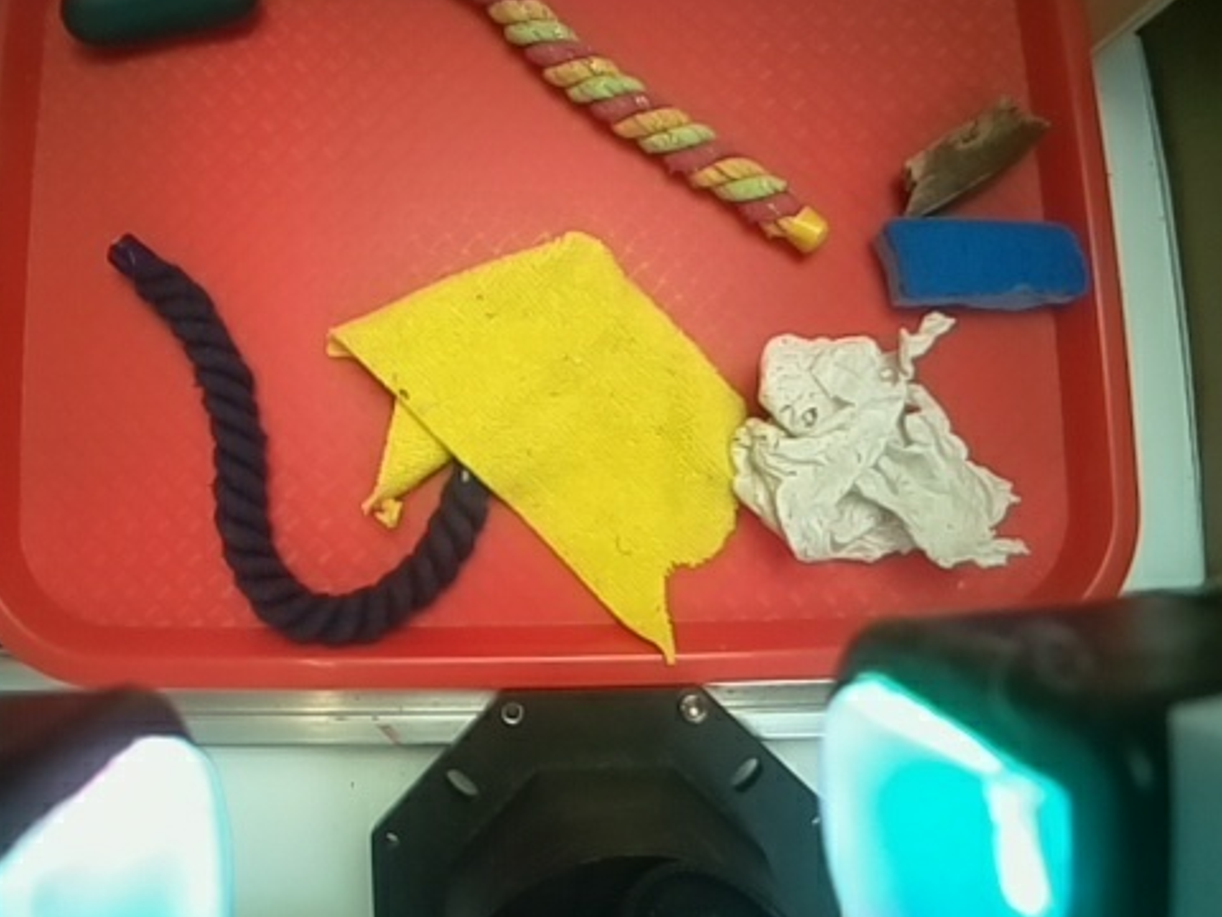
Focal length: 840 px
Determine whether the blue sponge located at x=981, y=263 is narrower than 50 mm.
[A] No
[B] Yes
B
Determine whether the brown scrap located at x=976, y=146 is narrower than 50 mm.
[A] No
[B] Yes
B
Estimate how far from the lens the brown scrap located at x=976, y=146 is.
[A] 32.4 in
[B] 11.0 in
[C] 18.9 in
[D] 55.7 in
B
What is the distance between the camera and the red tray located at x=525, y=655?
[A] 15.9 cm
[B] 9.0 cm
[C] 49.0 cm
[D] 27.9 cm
D
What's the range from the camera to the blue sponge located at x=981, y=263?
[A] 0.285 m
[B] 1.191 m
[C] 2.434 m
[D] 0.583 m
A
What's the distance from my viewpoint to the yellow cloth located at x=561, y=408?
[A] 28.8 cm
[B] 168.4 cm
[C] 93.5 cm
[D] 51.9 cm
A
